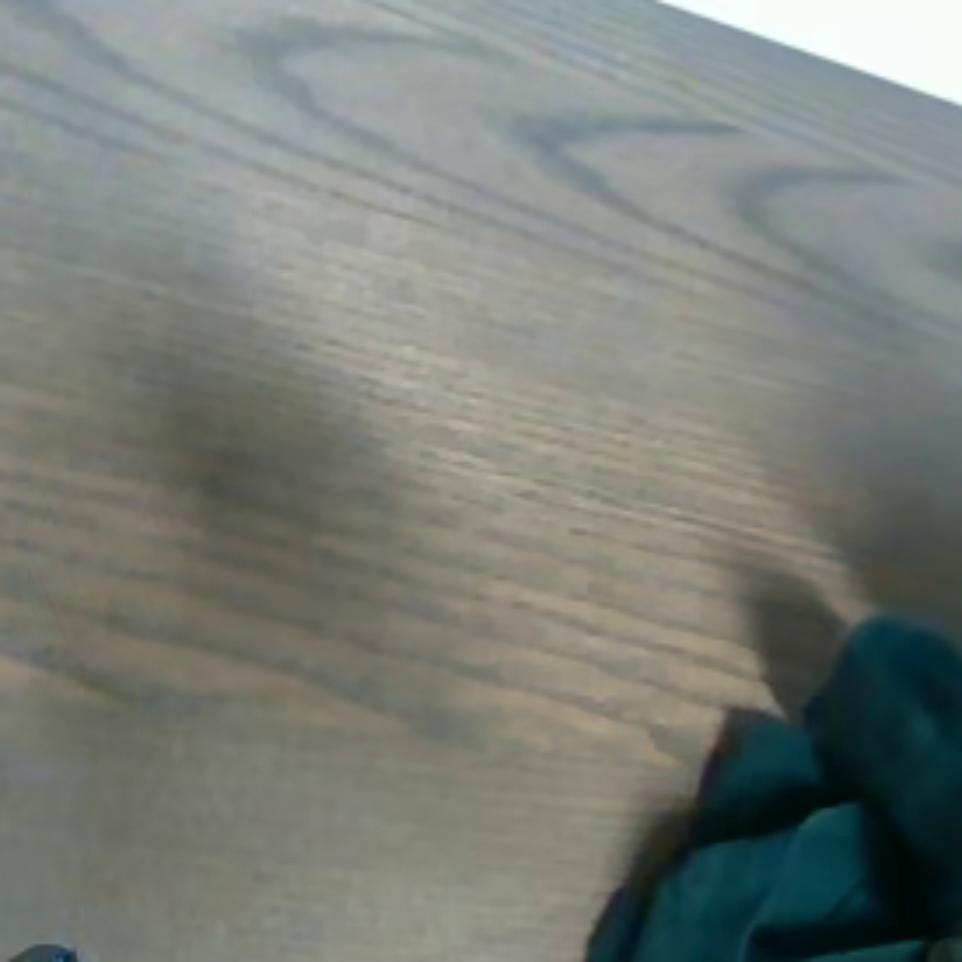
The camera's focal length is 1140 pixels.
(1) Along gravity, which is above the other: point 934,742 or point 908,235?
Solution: point 934,742
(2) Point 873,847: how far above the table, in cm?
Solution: 1.9 centimeters
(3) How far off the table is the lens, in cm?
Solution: 31.5 centimeters
